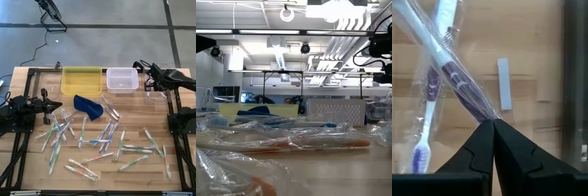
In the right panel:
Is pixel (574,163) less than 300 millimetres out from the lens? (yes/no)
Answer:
yes
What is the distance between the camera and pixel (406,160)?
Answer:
approx. 18 centimetres
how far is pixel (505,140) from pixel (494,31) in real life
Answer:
approx. 13 centimetres
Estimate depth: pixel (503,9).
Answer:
approx. 19 centimetres
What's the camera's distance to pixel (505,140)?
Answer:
approx. 8 centimetres
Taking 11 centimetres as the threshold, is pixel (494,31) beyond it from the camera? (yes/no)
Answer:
yes
